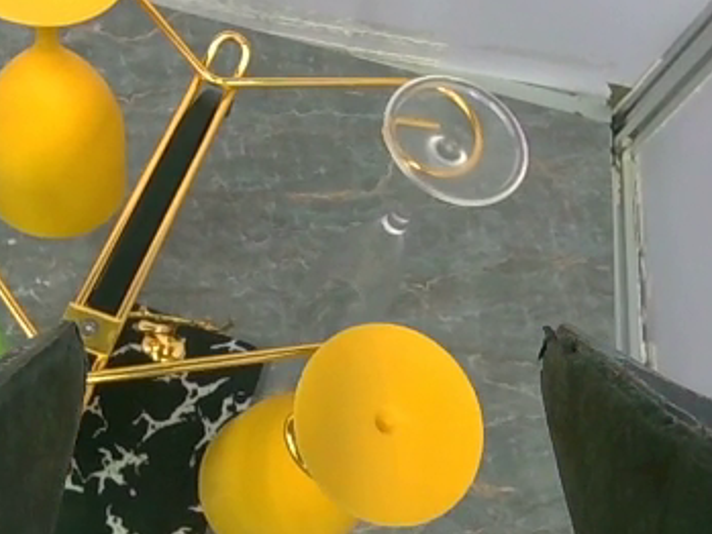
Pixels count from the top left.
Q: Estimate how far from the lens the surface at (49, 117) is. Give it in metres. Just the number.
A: 0.396
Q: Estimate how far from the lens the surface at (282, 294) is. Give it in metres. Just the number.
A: 0.615
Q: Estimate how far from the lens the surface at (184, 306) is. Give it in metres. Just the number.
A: 0.590
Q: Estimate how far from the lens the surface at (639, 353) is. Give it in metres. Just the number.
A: 0.689
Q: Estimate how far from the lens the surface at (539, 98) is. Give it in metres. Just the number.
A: 0.769
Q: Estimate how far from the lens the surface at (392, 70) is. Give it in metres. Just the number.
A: 0.740
